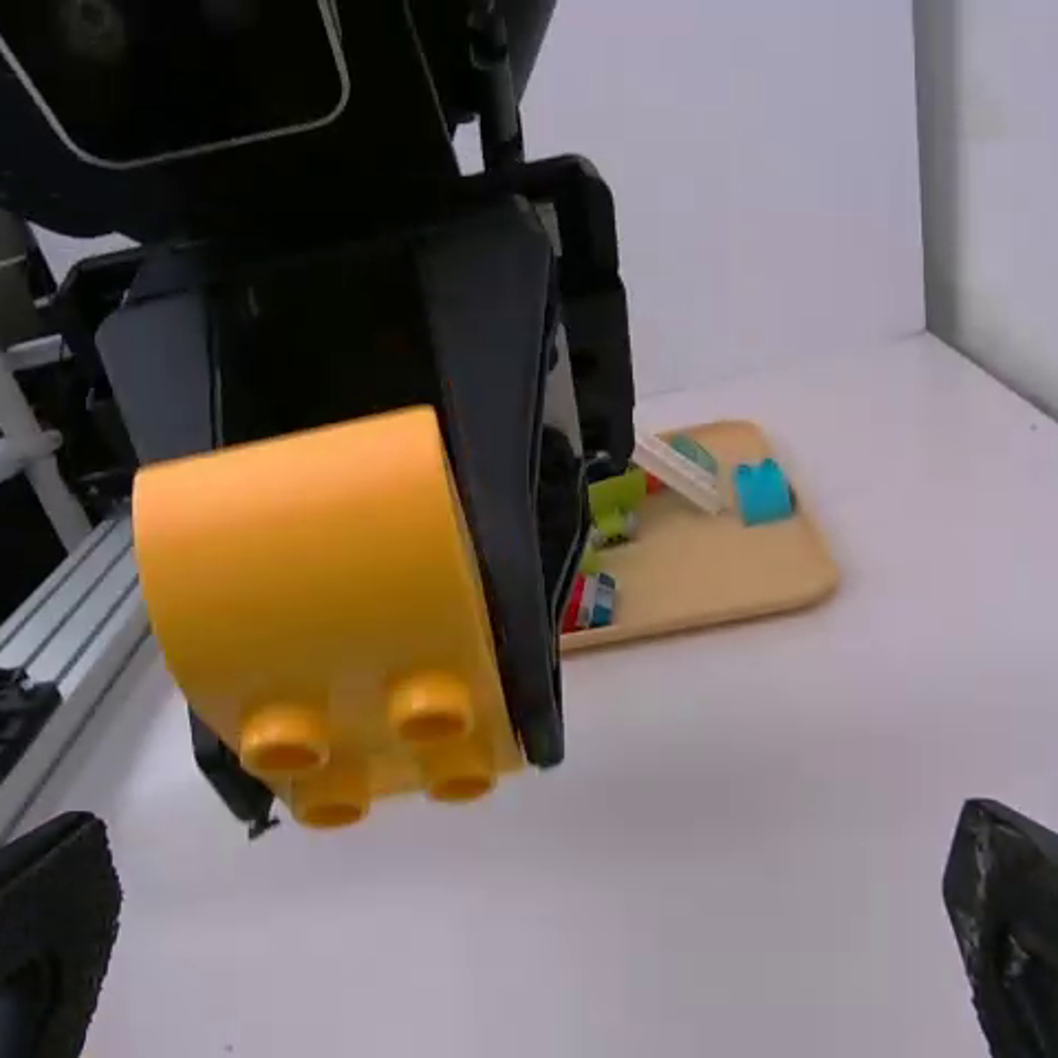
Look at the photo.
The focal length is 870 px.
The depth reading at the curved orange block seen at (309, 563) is 3 inches.
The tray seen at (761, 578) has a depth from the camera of 21 inches.
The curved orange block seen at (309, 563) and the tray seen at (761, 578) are 19 inches apart.
